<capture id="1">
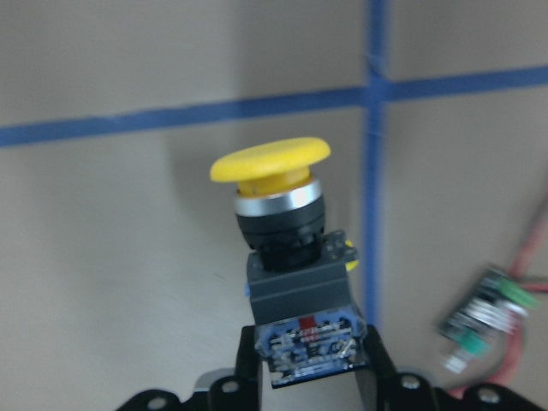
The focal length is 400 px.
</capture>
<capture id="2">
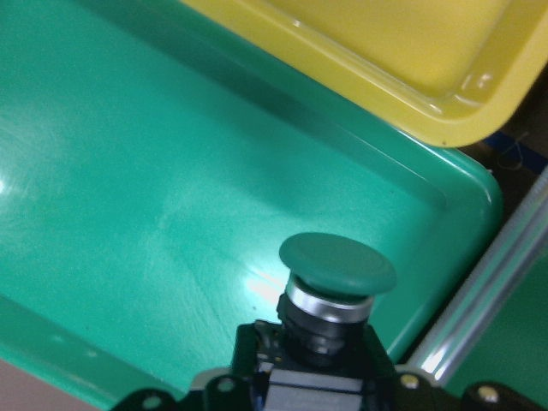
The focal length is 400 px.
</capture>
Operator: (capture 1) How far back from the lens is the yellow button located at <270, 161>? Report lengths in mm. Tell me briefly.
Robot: The yellow button located at <270, 161> sits about 131 mm away.
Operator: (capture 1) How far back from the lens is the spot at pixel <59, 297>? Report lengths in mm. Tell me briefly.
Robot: Its depth is about 246 mm.
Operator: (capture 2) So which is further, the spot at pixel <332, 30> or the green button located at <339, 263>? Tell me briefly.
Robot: The spot at pixel <332, 30>.
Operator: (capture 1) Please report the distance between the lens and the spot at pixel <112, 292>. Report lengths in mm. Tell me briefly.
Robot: Somewhere near 249 mm.
